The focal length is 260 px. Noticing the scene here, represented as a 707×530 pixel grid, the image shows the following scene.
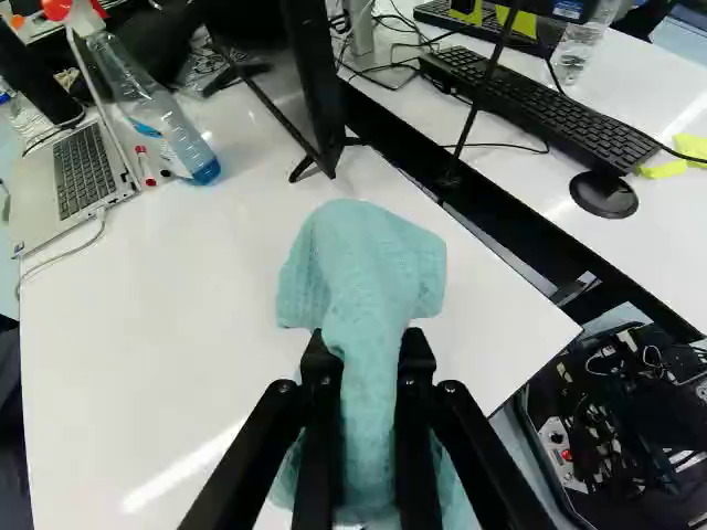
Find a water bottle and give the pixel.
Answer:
(166, 117)

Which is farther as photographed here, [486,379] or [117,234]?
[117,234]

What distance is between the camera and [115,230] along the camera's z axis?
0.42 meters

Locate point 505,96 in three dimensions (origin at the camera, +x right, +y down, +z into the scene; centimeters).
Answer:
(24.0, -30.4, 44.2)

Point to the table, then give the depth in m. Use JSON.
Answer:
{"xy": [166, 331], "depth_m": 0.334}

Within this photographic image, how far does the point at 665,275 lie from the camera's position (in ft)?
1.02

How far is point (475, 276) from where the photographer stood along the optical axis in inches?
13.18

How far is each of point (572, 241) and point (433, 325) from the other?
0.732 feet

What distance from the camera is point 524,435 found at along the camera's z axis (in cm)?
87.5

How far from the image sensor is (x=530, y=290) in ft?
1.05

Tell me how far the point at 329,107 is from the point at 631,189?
0.43m

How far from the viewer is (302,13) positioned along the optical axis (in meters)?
0.23

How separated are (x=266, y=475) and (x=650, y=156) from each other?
0.59m

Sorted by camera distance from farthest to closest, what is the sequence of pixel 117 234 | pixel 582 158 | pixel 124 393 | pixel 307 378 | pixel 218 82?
pixel 218 82, pixel 117 234, pixel 582 158, pixel 124 393, pixel 307 378

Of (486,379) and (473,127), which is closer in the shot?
(486,379)

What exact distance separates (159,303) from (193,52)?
0.69 m

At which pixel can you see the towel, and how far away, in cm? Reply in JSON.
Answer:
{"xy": [370, 272], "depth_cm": 12.5}

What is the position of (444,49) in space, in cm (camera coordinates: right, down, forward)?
(18.0, -50.7, 58.1)

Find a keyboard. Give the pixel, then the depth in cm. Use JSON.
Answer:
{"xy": [542, 110], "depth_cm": 42.1}

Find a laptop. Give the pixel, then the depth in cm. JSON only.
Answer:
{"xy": [83, 170], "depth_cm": 48.8}

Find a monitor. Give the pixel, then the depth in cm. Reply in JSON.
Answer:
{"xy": [314, 83], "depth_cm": 27.6}

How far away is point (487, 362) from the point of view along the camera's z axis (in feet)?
0.94

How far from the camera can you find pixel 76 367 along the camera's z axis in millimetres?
321
